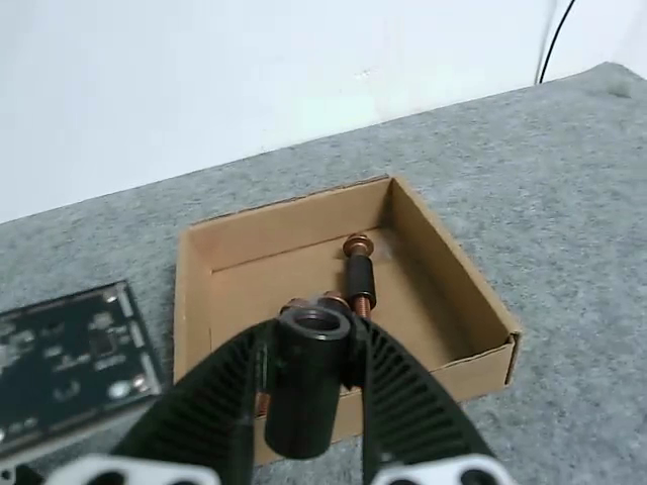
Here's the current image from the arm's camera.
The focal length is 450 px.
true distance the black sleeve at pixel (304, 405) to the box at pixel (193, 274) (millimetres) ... 177
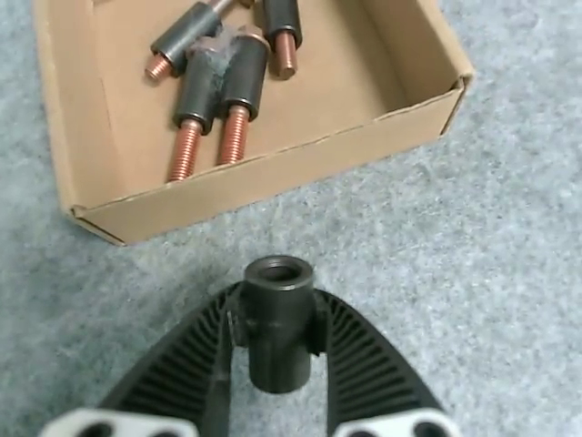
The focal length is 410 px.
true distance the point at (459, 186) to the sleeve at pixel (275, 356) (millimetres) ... 106
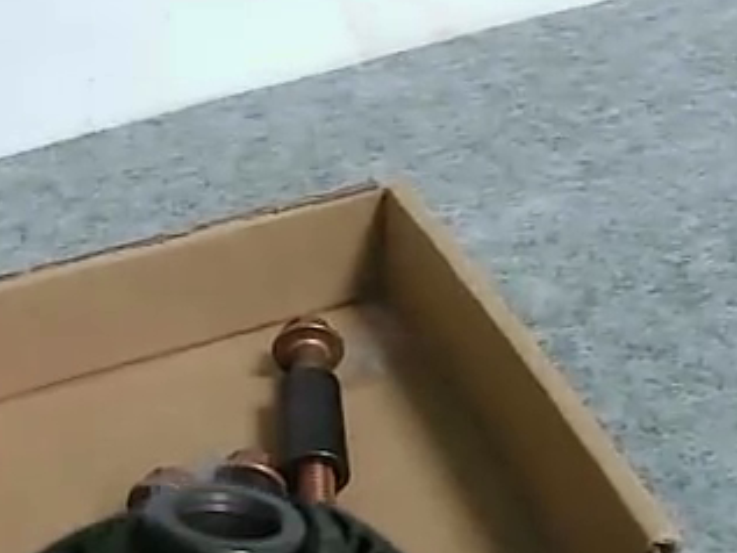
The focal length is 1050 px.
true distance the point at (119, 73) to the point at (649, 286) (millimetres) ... 242
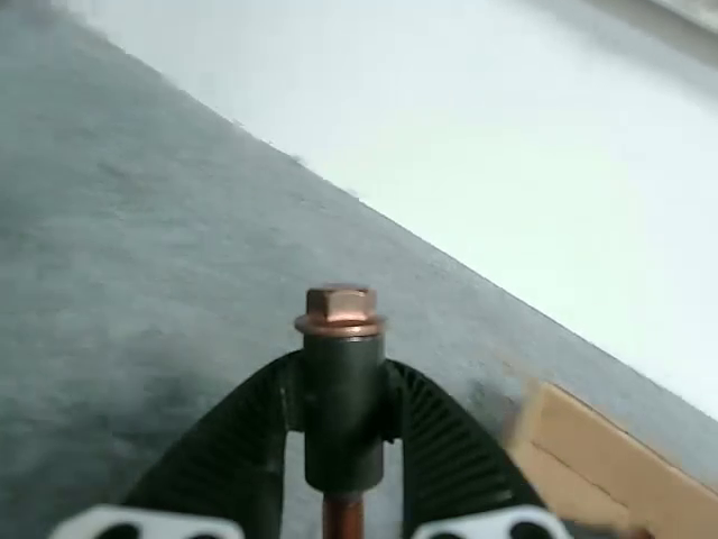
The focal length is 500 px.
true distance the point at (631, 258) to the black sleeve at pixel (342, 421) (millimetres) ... 363
